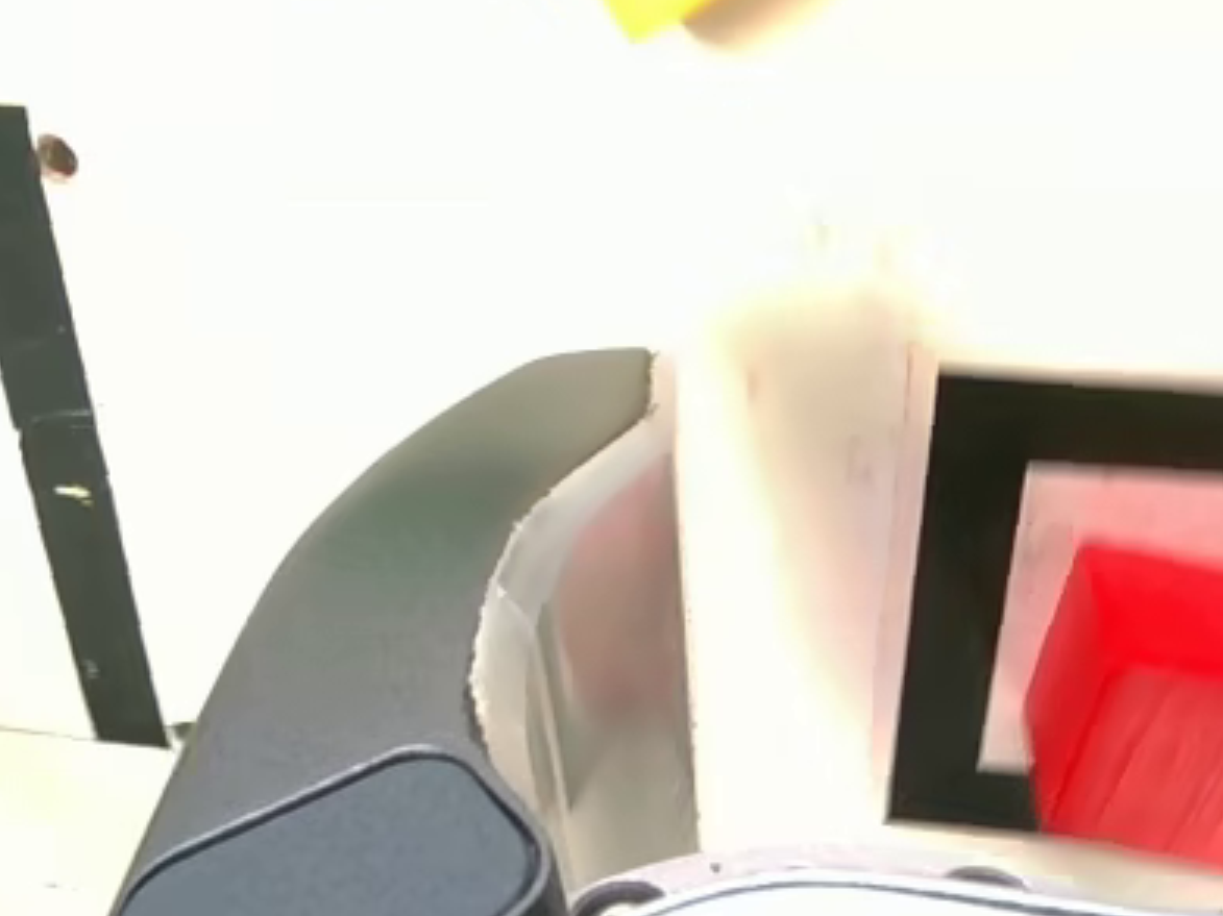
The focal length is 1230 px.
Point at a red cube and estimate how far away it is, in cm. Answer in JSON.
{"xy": [1190, 701], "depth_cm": 20.2}
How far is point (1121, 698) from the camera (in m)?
0.203
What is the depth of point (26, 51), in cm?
22.2
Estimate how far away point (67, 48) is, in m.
0.221
